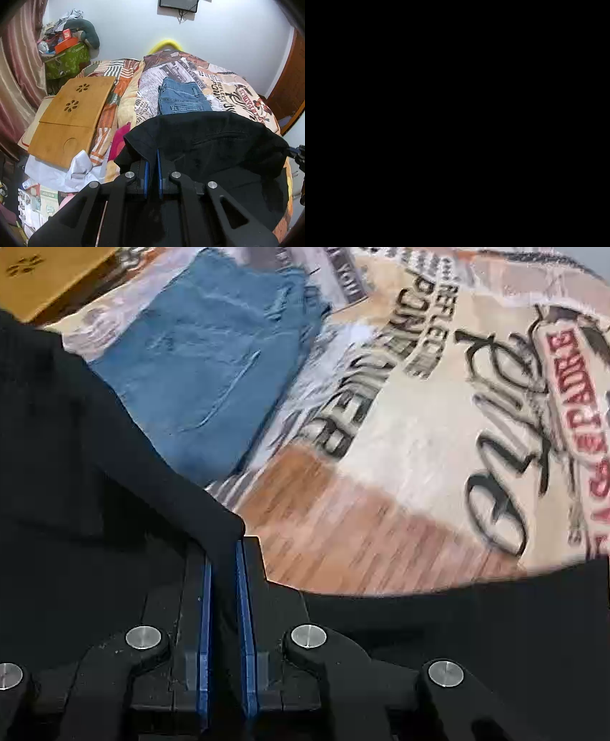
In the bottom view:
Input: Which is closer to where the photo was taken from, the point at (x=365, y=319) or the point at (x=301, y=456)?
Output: point at (x=301, y=456)
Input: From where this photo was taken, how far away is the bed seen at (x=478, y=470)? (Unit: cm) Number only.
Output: 29.6
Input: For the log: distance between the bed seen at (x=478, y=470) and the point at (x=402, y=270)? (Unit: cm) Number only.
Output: 29.6
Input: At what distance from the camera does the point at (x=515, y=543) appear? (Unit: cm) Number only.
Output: 27.7
